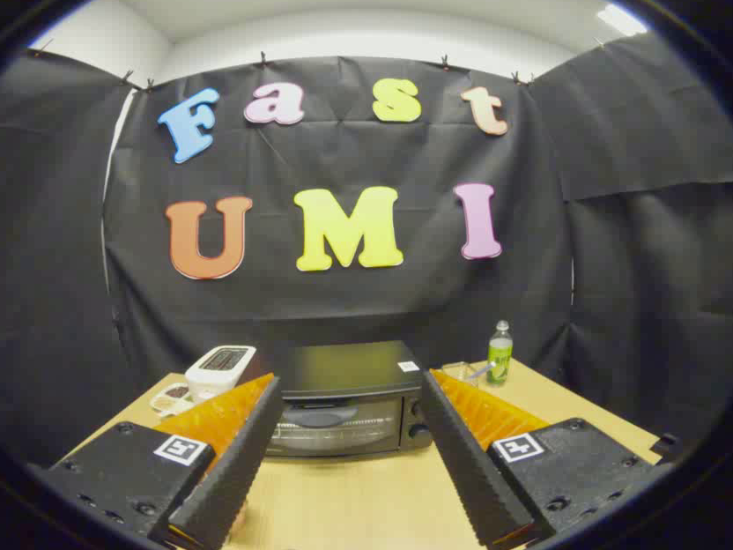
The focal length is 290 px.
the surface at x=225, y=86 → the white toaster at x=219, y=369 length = 128.4 centimeters.
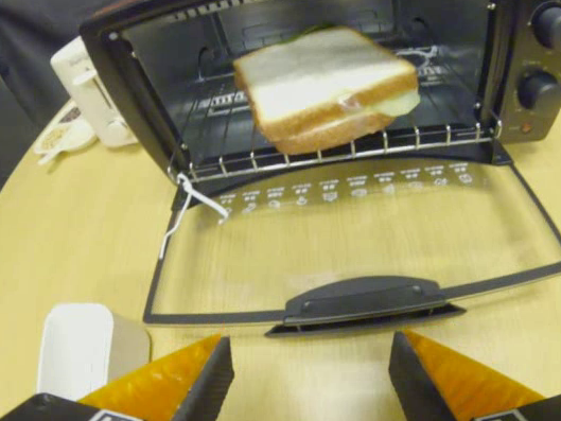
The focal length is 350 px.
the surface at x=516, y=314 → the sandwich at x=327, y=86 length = 20.7 centimeters.
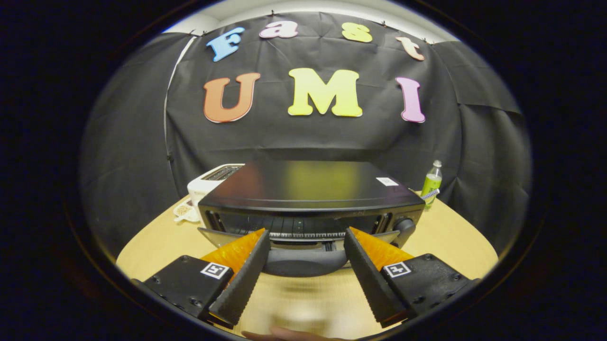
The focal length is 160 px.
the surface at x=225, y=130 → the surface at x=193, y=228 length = 51.2 centimeters.
